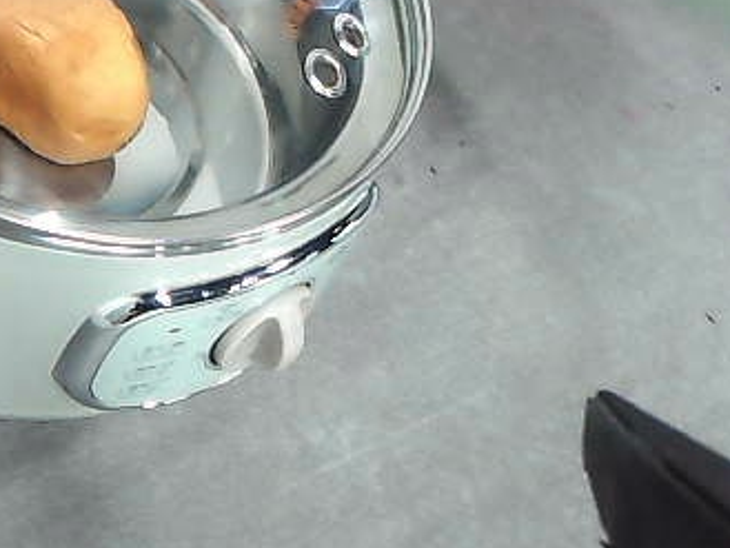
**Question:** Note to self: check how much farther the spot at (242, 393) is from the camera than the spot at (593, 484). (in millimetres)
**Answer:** About 290 millimeters

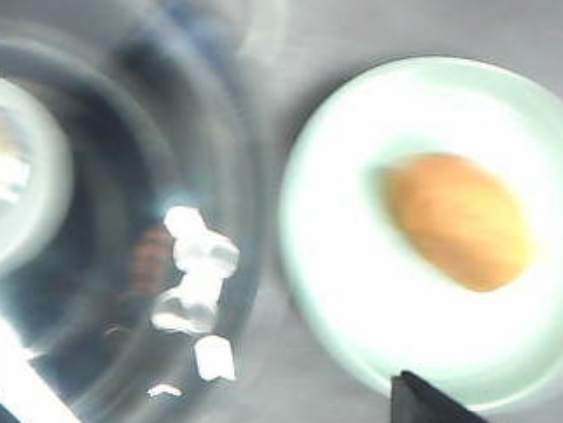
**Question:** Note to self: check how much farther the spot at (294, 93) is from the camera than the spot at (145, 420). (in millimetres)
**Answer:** About 196 millimeters

